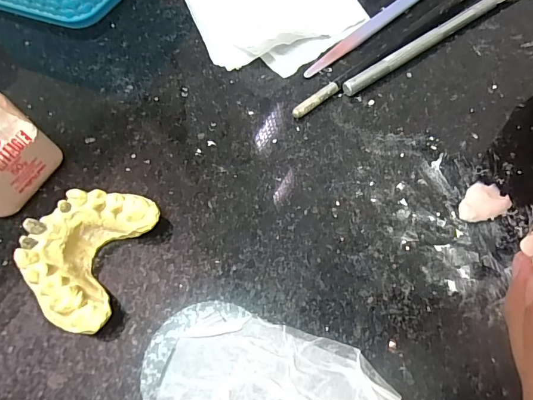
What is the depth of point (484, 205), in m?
0.17
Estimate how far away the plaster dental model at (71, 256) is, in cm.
15.9
